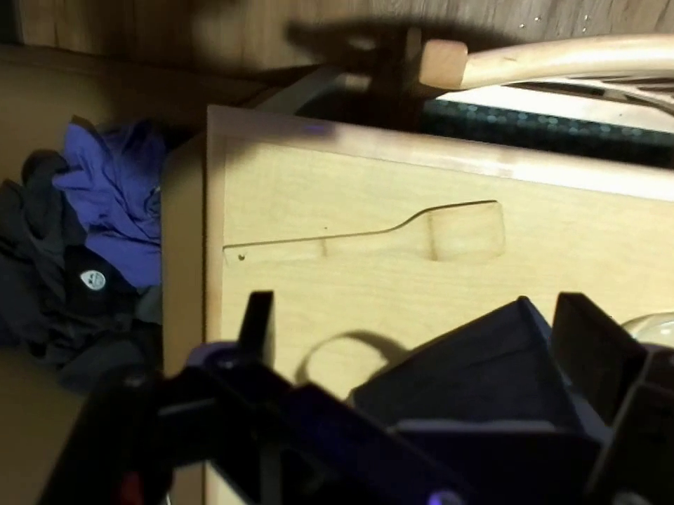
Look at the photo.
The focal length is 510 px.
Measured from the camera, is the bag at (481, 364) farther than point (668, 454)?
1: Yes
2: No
1
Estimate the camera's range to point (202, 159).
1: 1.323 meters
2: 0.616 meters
2
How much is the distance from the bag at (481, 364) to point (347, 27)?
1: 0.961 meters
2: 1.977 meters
1
